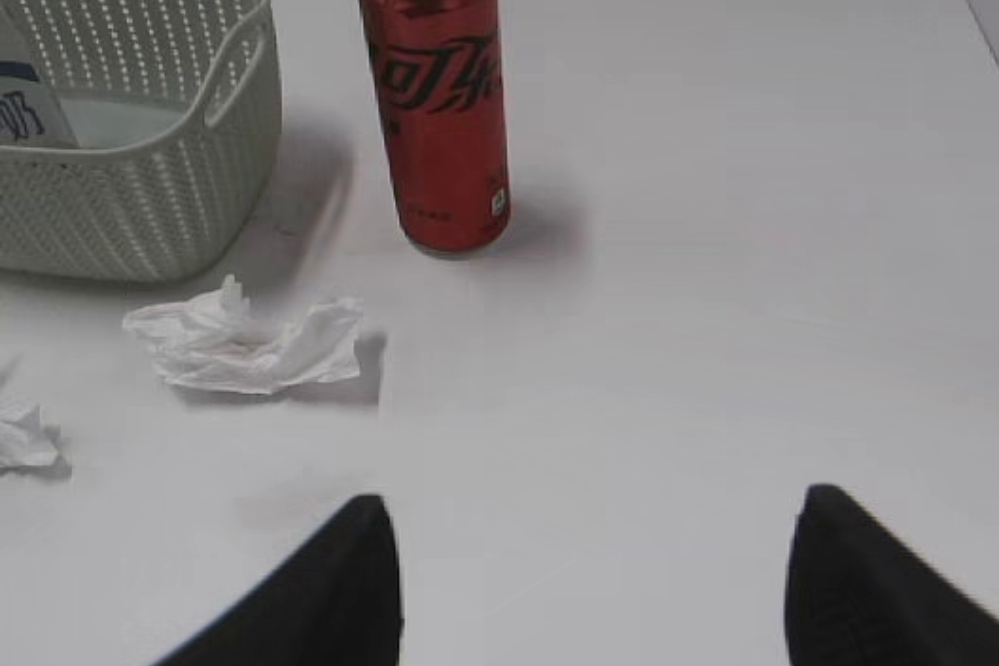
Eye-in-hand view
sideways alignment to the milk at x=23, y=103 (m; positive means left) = 0.27
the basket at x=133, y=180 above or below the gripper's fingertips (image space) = above
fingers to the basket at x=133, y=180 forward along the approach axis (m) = 0.29
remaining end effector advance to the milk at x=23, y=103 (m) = 0.36
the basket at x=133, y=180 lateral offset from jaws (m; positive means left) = 0.19
